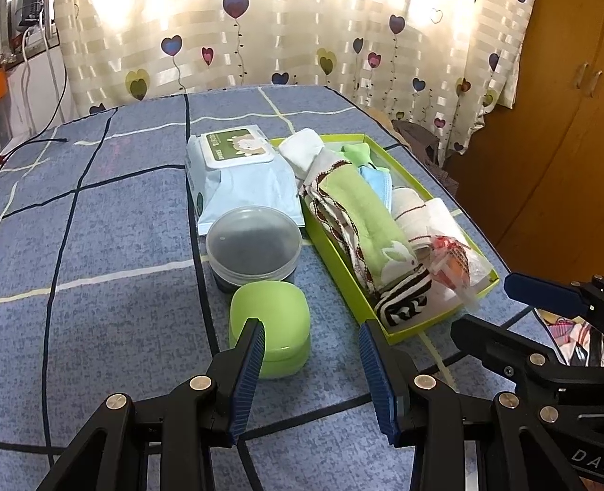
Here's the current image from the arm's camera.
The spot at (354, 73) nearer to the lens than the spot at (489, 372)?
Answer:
Nope.
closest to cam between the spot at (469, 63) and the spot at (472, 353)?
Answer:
spot at (472, 353)
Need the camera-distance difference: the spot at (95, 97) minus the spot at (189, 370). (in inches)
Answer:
10.6
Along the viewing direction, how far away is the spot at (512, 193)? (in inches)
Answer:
32.4
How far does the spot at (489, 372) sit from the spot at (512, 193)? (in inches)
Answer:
35.3
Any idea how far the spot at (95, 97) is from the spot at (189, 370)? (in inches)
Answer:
24.6
